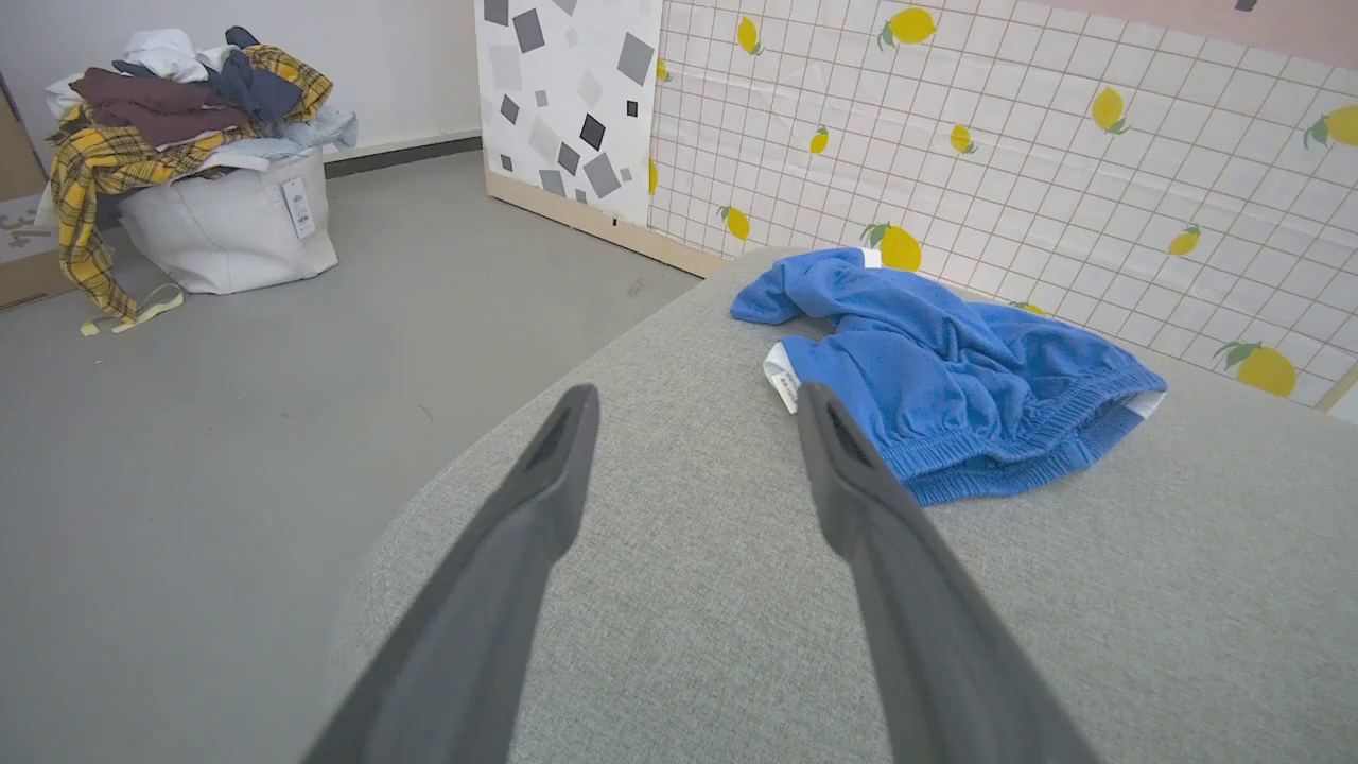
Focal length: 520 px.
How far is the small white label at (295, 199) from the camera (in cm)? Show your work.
Actual size ≈ 10.8 cm
Endpoints: (290, 179), (306, 235)
Size in pixels = √((306 − 290)² + (235 − 179)²) = 58 px
Distance = focal length × actual size ÷ size in pixels = 520 × 10.8 ÷ 58 = 96.8 cm
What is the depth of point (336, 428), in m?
0.76
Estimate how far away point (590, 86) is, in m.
1.14
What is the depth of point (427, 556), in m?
0.24
